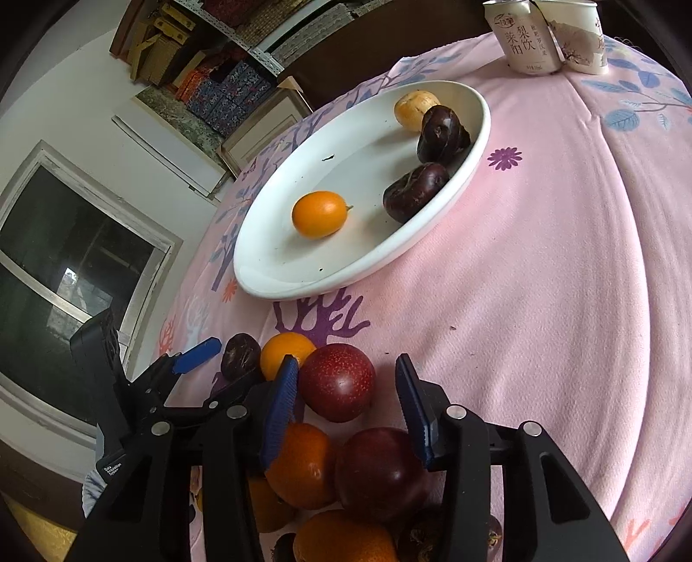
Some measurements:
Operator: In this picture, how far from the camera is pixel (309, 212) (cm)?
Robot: Approx. 18.0 centimetres
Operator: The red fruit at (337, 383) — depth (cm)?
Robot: Approx. 10.5 centimetres
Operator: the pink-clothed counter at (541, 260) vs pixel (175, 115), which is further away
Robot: Pixel (175, 115)
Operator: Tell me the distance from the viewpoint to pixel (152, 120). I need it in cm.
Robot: Approx. 91.7 centimetres
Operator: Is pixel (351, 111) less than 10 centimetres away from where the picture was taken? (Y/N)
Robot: N
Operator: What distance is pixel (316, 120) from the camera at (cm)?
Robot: Approx. 40.8 centimetres
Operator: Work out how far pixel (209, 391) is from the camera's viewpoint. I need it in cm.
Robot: Approx. 23.4 centimetres
